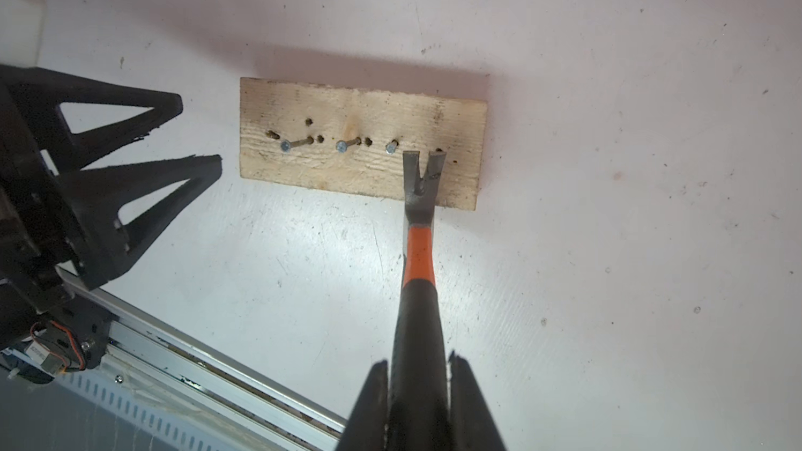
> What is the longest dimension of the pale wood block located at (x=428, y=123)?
It comes to about 20cm.
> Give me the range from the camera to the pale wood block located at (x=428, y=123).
I'd estimate 28cm.
